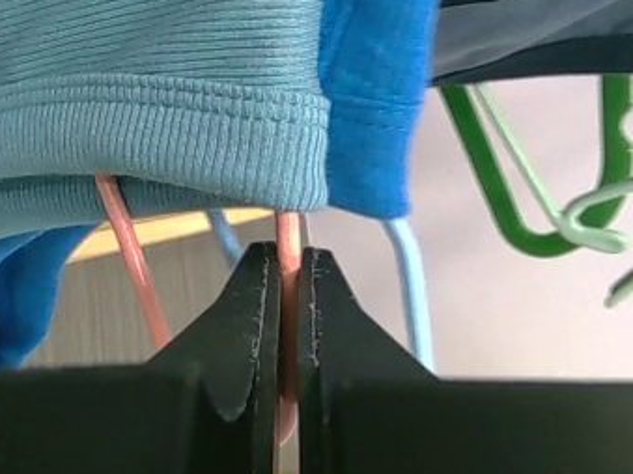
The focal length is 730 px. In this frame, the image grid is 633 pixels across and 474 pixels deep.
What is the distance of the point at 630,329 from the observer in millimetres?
612

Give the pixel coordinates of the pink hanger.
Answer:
[290,234]

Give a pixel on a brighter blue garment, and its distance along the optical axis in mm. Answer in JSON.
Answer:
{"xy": [376, 75], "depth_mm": 114}

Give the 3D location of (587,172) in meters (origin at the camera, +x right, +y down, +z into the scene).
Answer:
(0.235, -0.057, 0.634)

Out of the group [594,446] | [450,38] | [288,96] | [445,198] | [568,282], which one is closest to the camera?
[594,446]

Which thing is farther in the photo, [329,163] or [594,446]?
[329,163]

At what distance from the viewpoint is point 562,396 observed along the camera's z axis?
35mm

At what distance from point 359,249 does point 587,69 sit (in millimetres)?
539

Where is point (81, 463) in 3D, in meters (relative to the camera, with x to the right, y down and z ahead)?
(-0.010, 0.010, 0.033)

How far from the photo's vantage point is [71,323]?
55.4 centimetres

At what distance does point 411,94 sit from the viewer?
0.375 feet

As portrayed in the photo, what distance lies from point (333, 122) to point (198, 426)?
82 millimetres

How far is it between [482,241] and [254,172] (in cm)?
59.8

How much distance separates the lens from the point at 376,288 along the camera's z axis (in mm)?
765

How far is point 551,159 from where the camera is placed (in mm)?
652

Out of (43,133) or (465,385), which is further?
(43,133)

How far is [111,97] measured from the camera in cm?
12.1

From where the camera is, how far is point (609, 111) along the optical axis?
0.957ft
